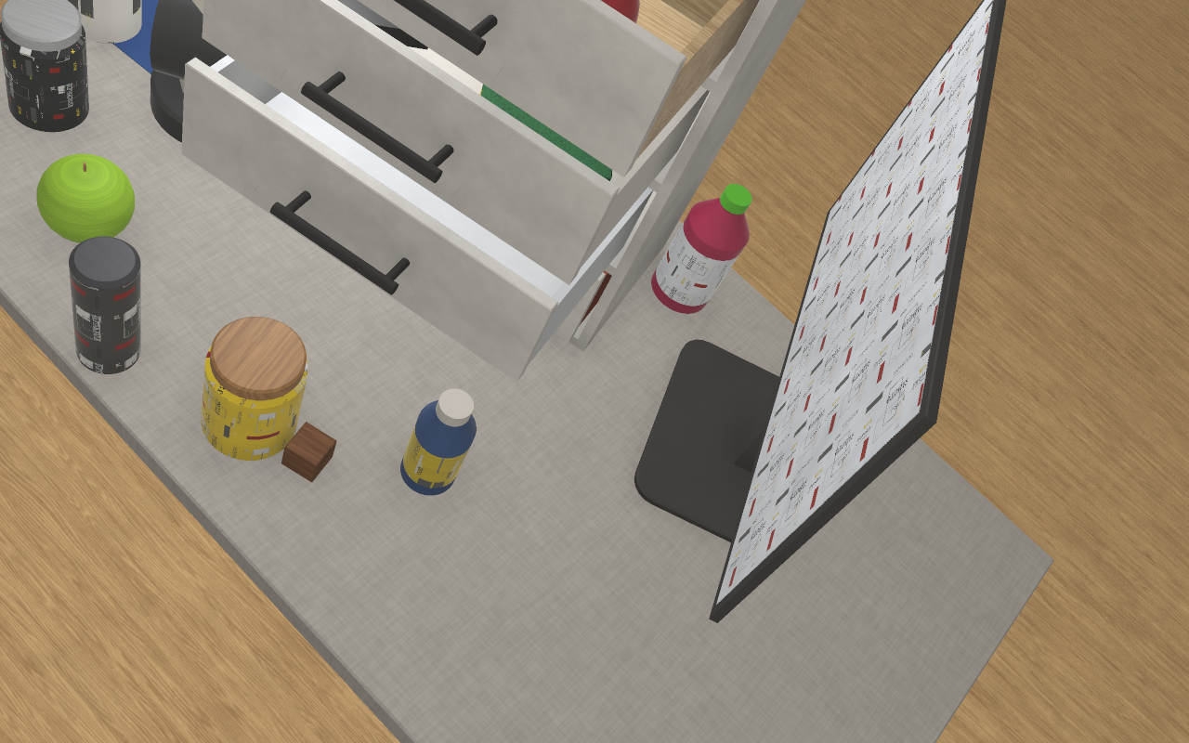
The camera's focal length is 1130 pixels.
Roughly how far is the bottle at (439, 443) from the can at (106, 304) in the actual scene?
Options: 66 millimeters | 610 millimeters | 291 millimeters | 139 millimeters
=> 291 millimeters
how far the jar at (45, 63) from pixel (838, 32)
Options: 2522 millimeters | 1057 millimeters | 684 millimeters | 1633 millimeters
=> 2522 millimeters
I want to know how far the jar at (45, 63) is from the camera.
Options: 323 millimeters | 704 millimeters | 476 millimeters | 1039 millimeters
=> 1039 millimeters
